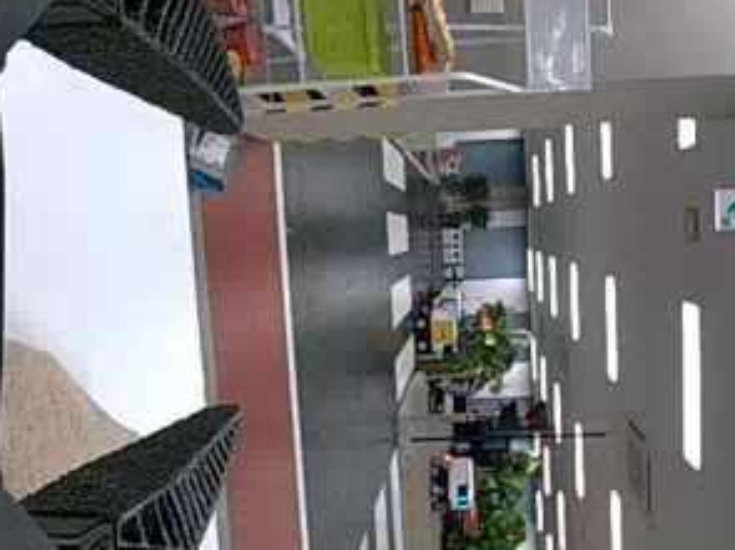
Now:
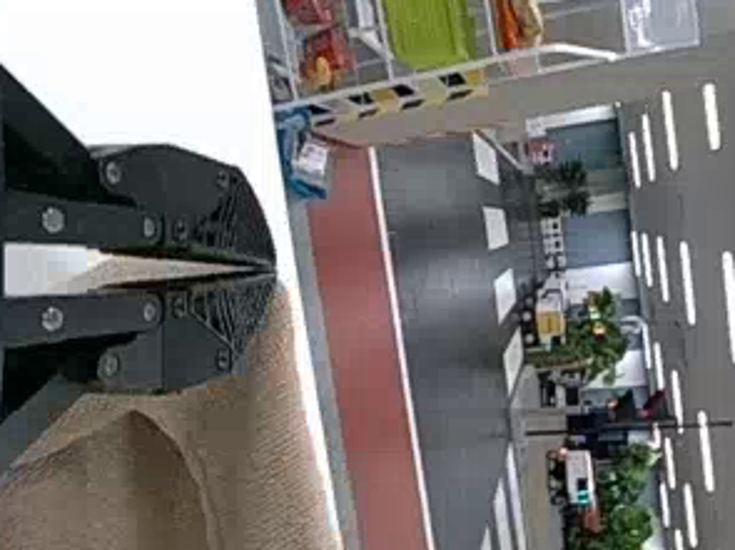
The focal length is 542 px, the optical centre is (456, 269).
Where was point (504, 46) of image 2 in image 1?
[416, 66]
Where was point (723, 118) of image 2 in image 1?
[616, 152]
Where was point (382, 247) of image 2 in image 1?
[279, 245]
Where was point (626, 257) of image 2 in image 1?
[521, 272]
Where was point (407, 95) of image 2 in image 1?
[318, 99]
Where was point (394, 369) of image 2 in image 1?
[282, 370]
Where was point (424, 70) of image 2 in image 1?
[337, 78]
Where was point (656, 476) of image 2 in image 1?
[533, 483]
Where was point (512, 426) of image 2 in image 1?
[398, 432]
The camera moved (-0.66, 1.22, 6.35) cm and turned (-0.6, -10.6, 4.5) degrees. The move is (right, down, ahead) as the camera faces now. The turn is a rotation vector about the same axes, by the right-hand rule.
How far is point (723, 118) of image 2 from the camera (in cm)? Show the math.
Same point in image 1: (616, 152)
Lens distortion: small
With the camera's turn undone = (616, 152) rotated by (0.6, 10.6, -4.5) degrees = (722, 120)
Parallax in y = 120 - 118 = 2 px, too small to triangulate
Depth by eye: about 559.9 cm
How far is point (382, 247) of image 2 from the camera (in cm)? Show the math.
Same point in image 1: (279, 245)
Lens distortion: small
With the camera's turn undone = (279, 245) rotated by (0.6, 10.6, -4.5) degrees = (383, 250)
Parallax in y = 250 - 247 = 3 px, too small to triangulate
Depth by eye: about 309.4 cm
